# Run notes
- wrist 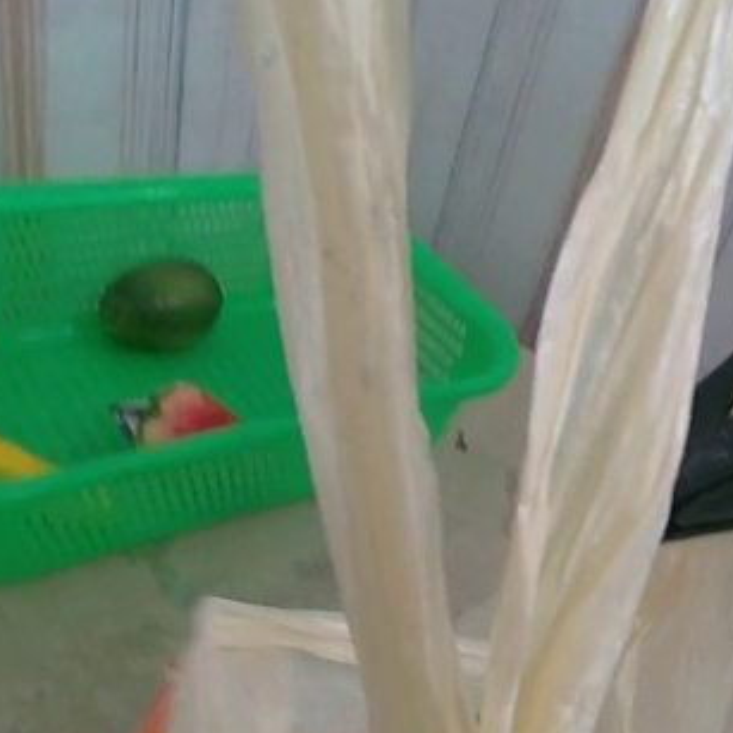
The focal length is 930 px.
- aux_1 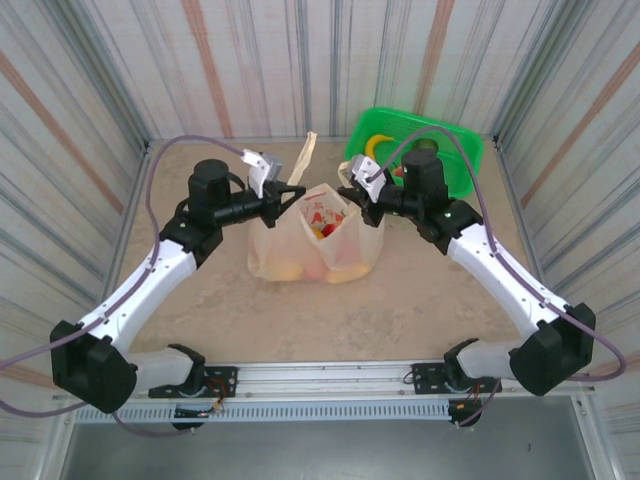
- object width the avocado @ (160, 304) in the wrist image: 3 in
